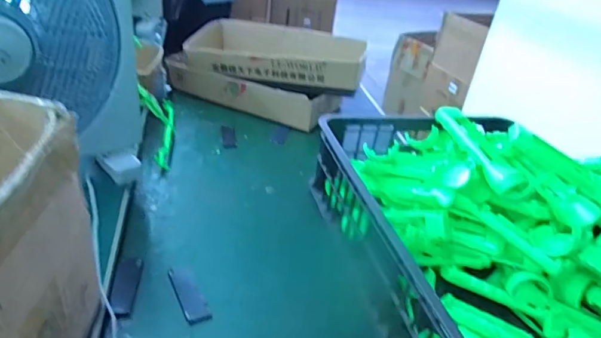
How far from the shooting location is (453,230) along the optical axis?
2.039ft

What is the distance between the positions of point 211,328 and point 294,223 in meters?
0.241

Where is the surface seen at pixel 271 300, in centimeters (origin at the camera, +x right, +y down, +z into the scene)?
(-3.9, 17.5, 57.7)

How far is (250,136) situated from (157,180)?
0.258 m

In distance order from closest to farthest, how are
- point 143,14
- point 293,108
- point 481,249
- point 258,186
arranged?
point 481,249 < point 258,186 < point 293,108 < point 143,14

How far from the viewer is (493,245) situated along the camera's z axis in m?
0.575

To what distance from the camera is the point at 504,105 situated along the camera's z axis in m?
1.735

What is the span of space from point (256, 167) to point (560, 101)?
122.1 centimetres

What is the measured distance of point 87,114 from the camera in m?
0.658

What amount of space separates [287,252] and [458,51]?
1995 mm

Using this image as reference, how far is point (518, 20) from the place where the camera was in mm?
1600

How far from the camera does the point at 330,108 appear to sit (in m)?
1.123

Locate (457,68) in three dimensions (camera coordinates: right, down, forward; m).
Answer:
(0.849, -0.542, 2.341)

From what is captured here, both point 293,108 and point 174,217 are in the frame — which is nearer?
point 174,217

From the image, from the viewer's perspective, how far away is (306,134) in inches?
39.44

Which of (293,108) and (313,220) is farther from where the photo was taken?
(293,108)

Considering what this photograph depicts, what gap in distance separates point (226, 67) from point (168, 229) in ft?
1.681

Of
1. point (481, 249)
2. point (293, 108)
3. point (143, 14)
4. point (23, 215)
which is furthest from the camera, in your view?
point (143, 14)

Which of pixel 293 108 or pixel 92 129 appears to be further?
pixel 293 108

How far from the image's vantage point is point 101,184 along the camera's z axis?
0.707 m

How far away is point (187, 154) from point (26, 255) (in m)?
0.603

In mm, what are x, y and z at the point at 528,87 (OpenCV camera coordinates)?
(858, -307, 1627)

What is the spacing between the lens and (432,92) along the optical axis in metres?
2.612
